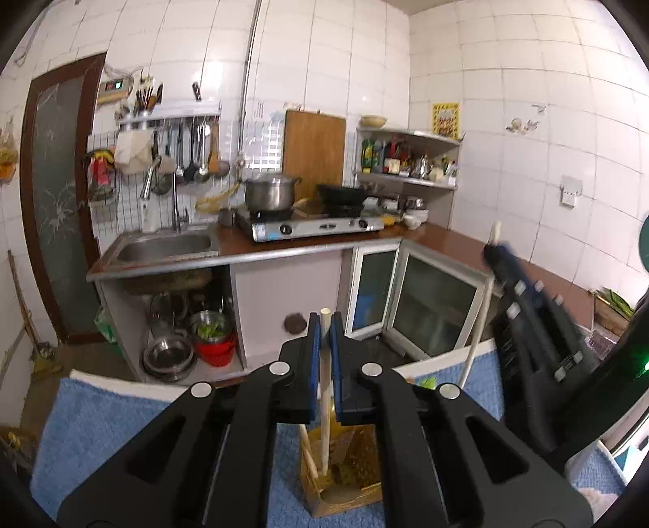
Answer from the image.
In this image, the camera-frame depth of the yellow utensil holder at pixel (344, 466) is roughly 26cm.
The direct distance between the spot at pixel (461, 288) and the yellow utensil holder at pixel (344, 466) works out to 100cm.
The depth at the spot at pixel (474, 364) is 45cm.
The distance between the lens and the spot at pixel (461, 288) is 103cm.
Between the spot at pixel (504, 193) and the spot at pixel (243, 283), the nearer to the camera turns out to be the spot at pixel (243, 283).
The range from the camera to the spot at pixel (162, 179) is 108cm.
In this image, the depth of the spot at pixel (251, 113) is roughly 123cm.
